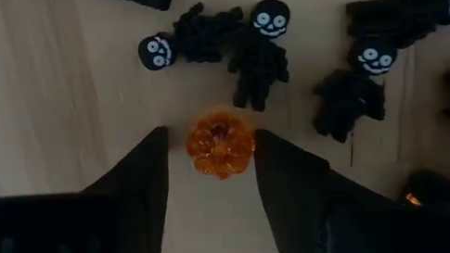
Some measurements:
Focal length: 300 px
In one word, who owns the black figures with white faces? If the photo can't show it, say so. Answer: Unknown
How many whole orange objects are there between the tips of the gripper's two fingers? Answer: Just one
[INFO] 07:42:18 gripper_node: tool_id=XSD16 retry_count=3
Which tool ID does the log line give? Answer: XSD16
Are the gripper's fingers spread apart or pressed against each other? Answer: Spread apart
Compared to 4 centimeters, is the small orange pumpkin located at (x=219, y=145) wider? Yes or no? Answer: no
